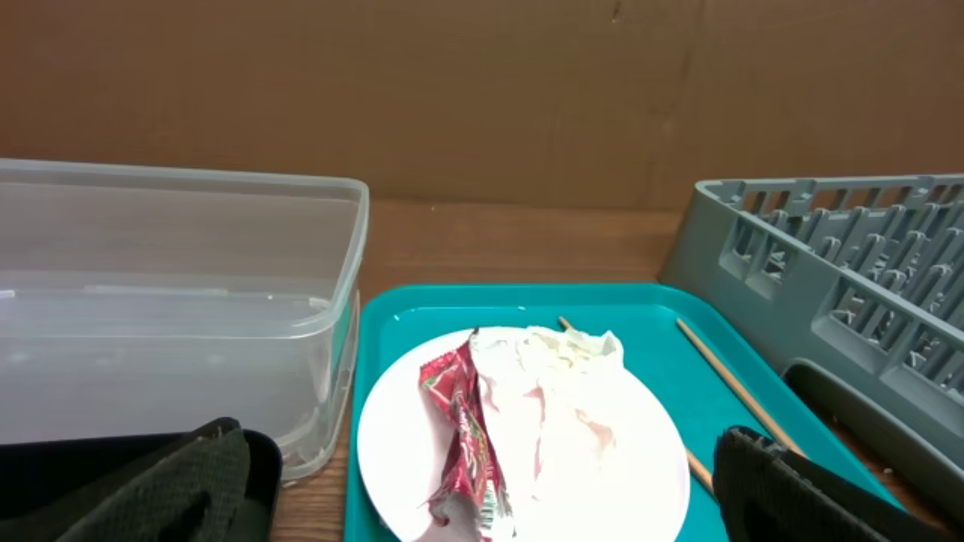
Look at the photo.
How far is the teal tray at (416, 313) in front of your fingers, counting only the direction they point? Estimated 27 cm.
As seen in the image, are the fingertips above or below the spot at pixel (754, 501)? The fingertips appear above the spot at pixel (754, 501) in the image.
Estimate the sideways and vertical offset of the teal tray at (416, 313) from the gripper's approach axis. Move 5 cm left and 13 cm down.
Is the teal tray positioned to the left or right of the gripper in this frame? Left.
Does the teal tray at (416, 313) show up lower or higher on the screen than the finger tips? The teal tray at (416, 313) is higher in the image.
